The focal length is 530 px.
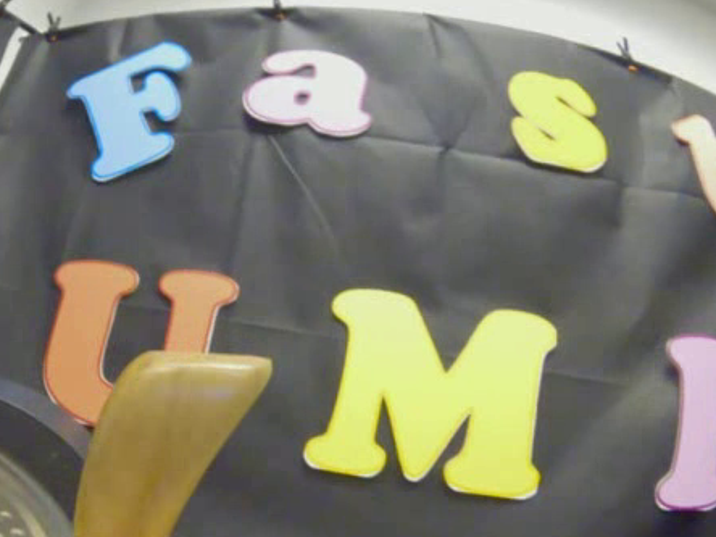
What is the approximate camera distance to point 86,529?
8.0cm

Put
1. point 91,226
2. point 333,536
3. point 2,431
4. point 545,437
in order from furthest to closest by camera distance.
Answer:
point 91,226
point 545,437
point 333,536
point 2,431

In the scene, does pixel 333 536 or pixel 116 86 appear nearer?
pixel 333 536

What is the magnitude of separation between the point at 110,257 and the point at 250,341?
28.5 centimetres

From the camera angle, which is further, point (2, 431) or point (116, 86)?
point (116, 86)

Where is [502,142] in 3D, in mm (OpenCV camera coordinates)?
(292, -264, 920)

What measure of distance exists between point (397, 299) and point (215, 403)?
0.706 m

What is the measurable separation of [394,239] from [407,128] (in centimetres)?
25.8

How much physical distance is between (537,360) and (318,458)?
1.234ft

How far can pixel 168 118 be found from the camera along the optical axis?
2.991 feet

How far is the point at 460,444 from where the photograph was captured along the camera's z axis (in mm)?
704

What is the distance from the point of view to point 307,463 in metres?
0.674

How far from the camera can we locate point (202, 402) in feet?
0.299

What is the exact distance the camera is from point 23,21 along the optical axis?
3.328ft

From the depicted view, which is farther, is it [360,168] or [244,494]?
[360,168]

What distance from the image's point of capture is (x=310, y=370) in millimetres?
737

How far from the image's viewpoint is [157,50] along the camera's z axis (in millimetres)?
980

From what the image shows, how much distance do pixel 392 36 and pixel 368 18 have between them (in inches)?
3.17

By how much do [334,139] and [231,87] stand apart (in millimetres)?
246

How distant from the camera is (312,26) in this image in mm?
1042

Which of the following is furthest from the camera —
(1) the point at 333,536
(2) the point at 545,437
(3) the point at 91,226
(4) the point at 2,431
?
(3) the point at 91,226

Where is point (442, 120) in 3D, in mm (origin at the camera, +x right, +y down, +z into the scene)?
(184, -309, 938)

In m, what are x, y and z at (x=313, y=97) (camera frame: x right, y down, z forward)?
(-0.053, -0.365, 0.950)
